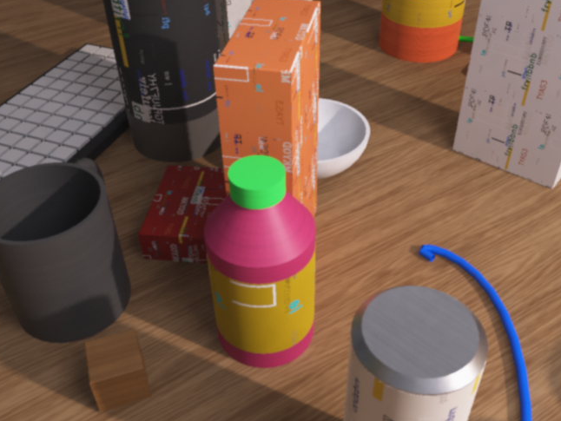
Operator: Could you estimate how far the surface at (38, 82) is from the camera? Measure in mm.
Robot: 635 mm
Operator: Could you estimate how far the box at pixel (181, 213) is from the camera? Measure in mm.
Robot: 464 mm
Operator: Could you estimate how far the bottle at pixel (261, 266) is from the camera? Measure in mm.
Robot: 333 mm
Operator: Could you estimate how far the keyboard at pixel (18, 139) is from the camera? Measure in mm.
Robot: 559 mm
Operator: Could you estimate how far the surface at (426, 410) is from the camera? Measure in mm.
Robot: 234 mm
